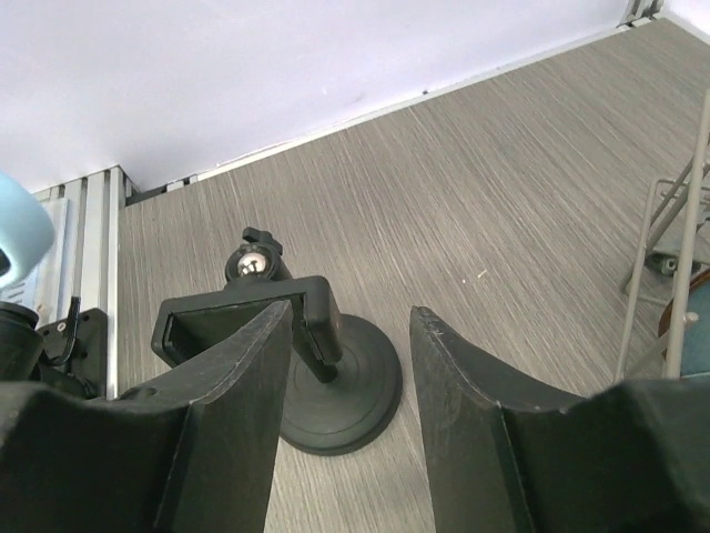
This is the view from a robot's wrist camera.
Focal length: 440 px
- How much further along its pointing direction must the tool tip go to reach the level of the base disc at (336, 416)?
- Roughly 0.037 metres ahead of the tips.
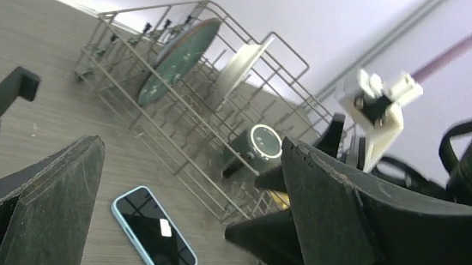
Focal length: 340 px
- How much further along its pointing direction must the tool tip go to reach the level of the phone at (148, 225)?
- Roughly 0.100 metres ahead of the tips.
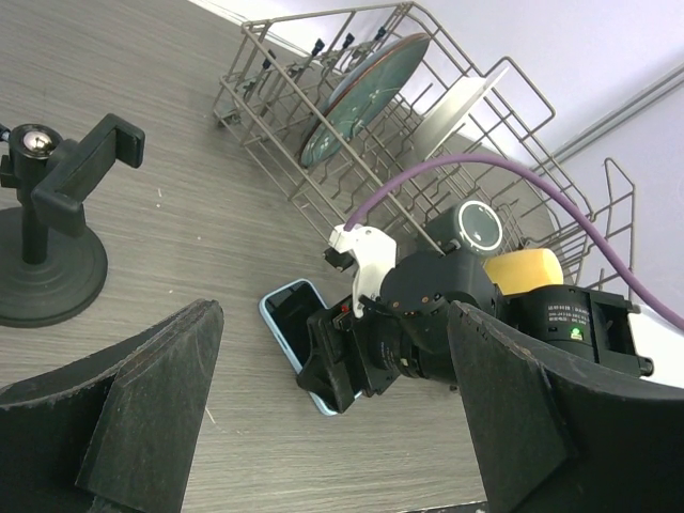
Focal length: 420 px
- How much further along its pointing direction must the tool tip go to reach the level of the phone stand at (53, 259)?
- Roughly 0.151 metres ahead of the tips.
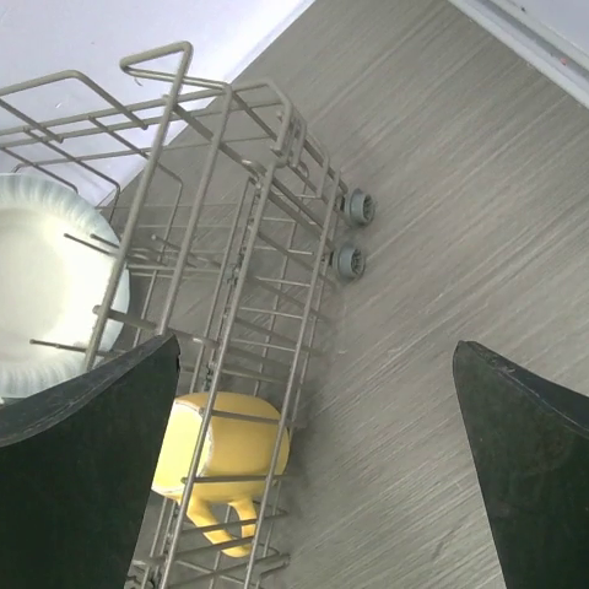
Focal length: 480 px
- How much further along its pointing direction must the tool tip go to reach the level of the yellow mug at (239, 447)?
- Roughly 0.047 metres ahead of the tips.
